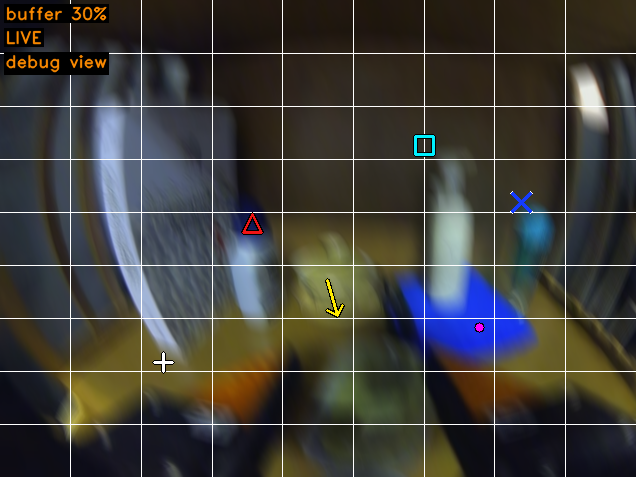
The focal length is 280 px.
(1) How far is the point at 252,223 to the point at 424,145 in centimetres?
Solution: 22.1 centimetres
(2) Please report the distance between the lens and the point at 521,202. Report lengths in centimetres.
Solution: 29.4 centimetres
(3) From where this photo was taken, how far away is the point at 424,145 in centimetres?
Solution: 29.9 centimetres
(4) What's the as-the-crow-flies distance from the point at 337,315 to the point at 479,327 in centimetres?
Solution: 14.1 centimetres
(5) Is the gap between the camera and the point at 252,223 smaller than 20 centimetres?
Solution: no
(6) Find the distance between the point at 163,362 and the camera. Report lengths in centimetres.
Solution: 21.3 centimetres
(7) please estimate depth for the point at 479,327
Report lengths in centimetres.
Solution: 21.7 centimetres
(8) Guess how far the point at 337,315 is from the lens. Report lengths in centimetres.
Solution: 27.1 centimetres
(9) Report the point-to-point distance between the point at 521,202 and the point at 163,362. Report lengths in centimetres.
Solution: 46.4 centimetres
